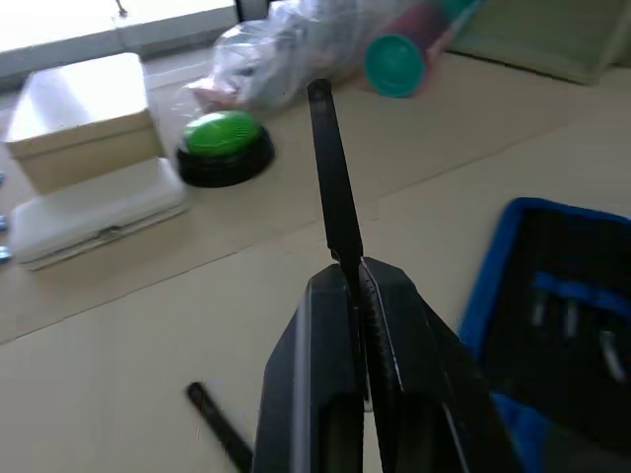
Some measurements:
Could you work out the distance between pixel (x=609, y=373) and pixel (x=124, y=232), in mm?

296mm

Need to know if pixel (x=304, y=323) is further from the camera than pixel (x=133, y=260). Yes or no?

no

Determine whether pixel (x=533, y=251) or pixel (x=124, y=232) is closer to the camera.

pixel (x=533, y=251)

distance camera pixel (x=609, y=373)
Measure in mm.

169mm

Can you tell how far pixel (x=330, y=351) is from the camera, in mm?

62mm

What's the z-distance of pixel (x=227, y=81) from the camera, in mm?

385mm

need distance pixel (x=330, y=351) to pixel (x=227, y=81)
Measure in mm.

378mm

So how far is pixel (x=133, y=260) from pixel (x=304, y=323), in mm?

231mm

